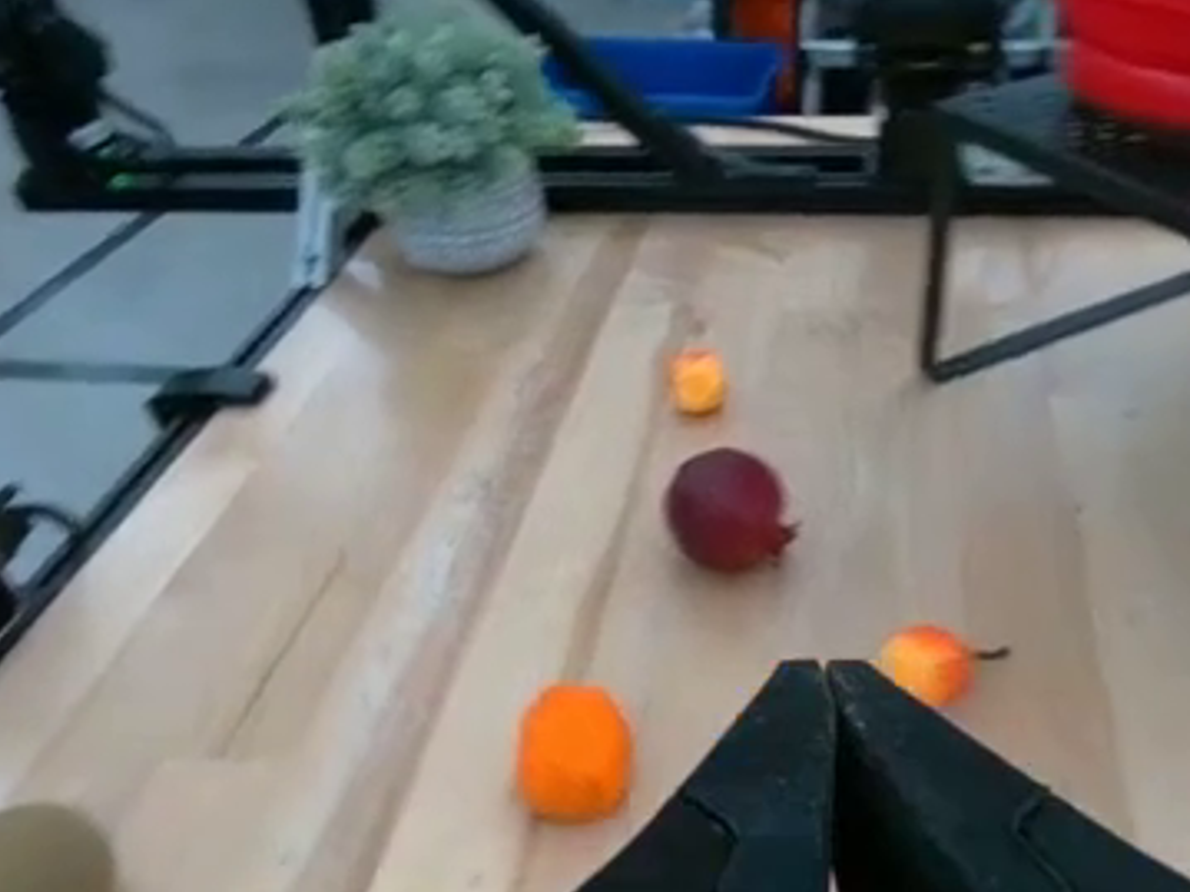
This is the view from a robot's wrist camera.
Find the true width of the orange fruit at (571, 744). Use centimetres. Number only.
3.6
